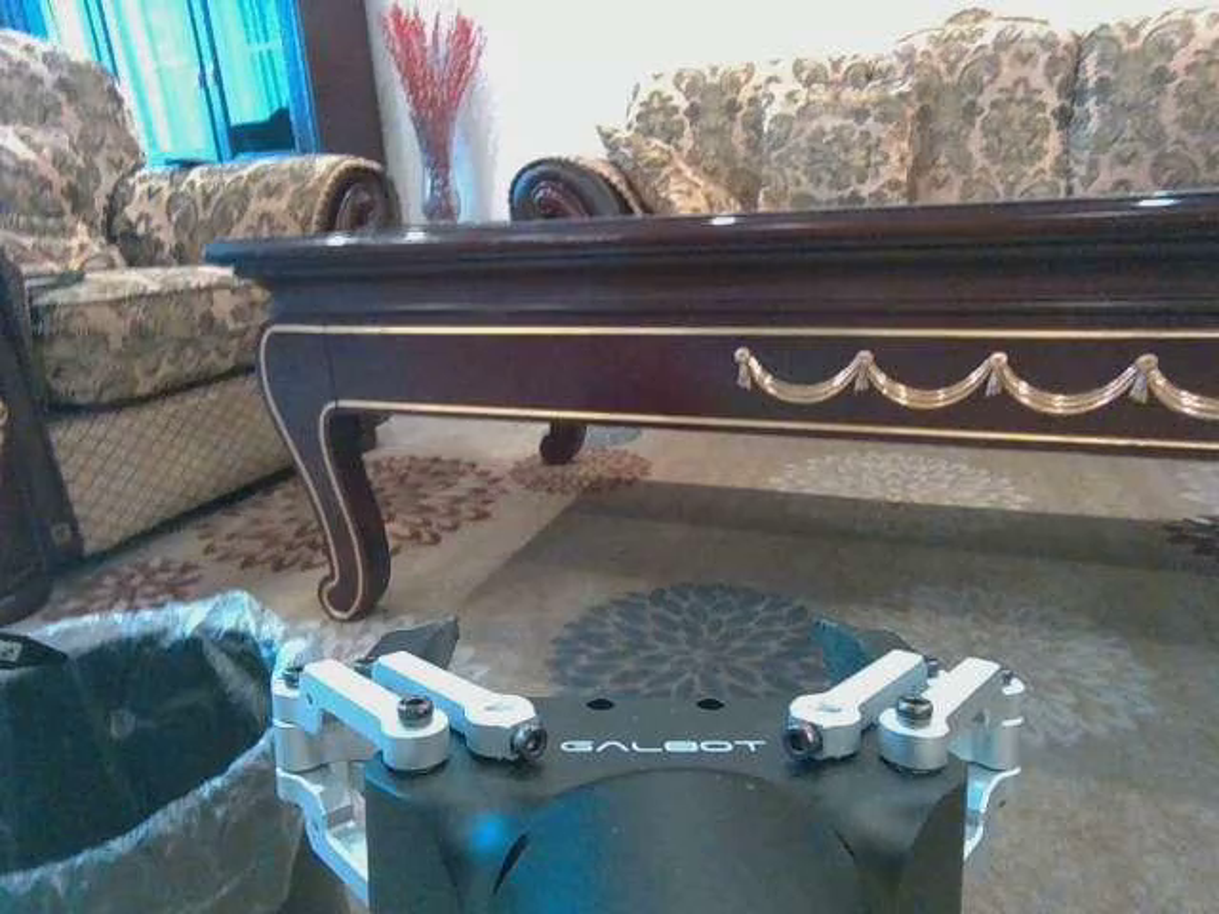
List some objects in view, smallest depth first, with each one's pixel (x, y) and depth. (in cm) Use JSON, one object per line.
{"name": "trash can", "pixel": [138, 760], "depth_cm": 50.4}
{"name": "dark wooden coffee table", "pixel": [1088, 324], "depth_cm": 60.5}
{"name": "floral cushion", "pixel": [113, 336], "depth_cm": 112.7}
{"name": "floral sofa", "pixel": [136, 353], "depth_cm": 116.0}
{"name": "floral cushion", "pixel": [40, 84], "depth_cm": 161.9}
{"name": "floral cushion", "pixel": [166, 218], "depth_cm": 169.1}
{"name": "floral cushion", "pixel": [1145, 119], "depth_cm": 189.9}
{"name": "floral cushion", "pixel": [663, 181], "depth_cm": 195.9}
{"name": "floral cushion", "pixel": [995, 94], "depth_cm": 203.7}
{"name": "floral sofa", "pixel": [981, 105], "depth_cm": 204.9}
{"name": "floral cushion", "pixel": [823, 145], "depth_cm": 206.5}
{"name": "floral cushion", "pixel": [713, 117], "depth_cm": 229.8}
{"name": "red dried flower", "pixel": [437, 65], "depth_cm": 274.4}
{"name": "glass vase", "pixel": [440, 198], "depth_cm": 285.3}
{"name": "blue curtain", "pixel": [155, 42], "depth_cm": 287.1}

